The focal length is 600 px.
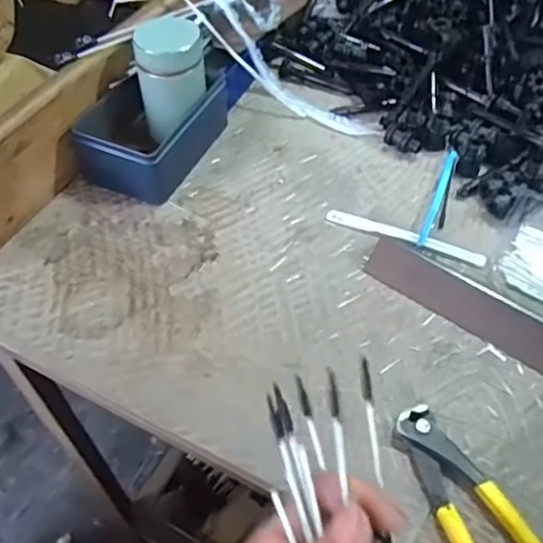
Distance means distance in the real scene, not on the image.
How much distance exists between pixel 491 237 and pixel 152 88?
35.4cm

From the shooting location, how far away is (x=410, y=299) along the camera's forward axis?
0.50 meters

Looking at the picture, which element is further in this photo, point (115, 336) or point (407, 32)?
point (407, 32)

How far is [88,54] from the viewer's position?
55.3 centimetres

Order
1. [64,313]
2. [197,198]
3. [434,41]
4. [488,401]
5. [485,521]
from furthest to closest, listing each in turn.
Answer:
1. [434,41]
2. [197,198]
3. [64,313]
4. [488,401]
5. [485,521]

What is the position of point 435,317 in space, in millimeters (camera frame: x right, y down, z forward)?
(132, 36, 488)

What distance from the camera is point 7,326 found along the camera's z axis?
0.49 m

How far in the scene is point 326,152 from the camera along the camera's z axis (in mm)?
618

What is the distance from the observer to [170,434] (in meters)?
0.43

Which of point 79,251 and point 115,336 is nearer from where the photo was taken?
point 115,336

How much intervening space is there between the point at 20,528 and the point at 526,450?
111.4 cm

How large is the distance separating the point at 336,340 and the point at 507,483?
0.15 meters

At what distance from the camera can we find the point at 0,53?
156.3cm

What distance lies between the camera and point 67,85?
543 millimetres

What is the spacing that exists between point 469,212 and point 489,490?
26.4 centimetres

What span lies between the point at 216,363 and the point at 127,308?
0.302ft

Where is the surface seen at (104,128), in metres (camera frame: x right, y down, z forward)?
(-0.173, -0.150, 0.606)

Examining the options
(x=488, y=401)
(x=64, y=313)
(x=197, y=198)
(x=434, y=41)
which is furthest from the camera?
(x=434, y=41)

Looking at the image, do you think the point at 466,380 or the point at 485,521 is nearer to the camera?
the point at 485,521

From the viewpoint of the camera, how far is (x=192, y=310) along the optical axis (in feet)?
1.62

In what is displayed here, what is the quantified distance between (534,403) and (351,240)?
19.7 cm

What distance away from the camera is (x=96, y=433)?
1.28m

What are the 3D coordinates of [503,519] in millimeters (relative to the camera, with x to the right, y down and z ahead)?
(142, 150, 383)
